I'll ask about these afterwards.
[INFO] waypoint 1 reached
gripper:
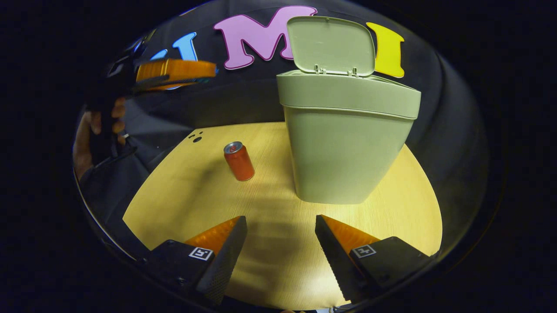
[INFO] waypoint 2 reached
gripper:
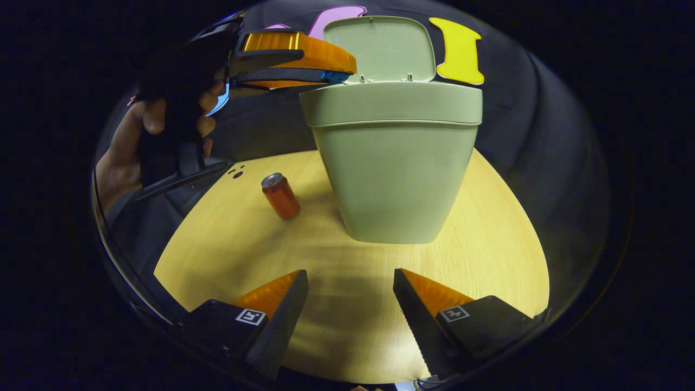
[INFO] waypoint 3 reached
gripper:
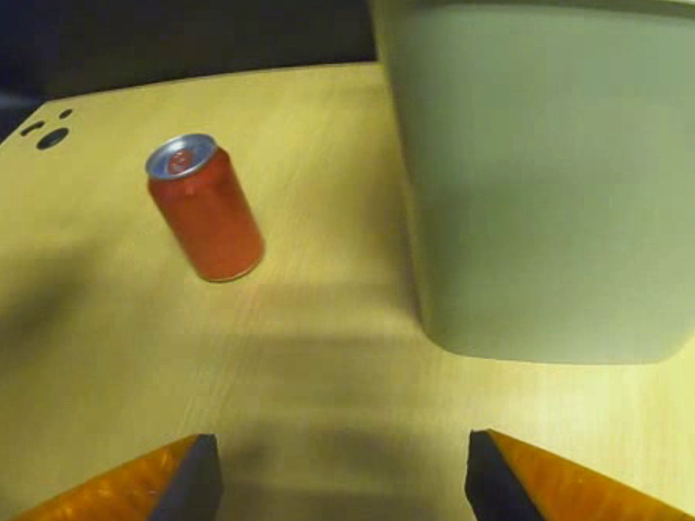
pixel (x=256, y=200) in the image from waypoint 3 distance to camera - 0.452 meters
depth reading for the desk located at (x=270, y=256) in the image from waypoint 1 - 0.218 meters
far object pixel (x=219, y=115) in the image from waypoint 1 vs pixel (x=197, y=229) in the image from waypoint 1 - Pixel (x=219, y=115) in the image from waypoint 1
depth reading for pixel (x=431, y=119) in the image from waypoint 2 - 0.126 meters
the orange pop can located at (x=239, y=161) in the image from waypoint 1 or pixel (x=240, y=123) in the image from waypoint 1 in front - The orange pop can located at (x=239, y=161) in the image from waypoint 1
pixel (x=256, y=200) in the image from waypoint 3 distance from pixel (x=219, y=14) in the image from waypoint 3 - 0.294 meters
